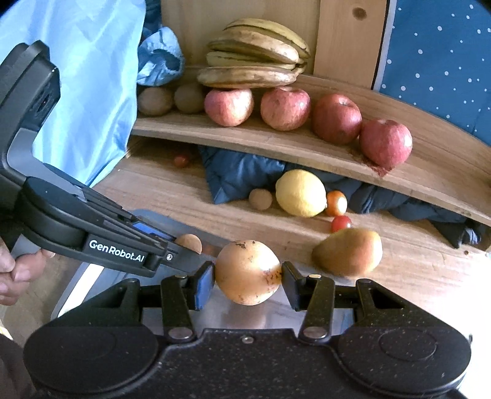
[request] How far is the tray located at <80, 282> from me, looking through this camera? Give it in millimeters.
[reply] ~199 mm
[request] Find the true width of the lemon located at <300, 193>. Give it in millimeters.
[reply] ~59 mm
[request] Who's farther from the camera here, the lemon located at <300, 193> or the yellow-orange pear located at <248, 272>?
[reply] the lemon
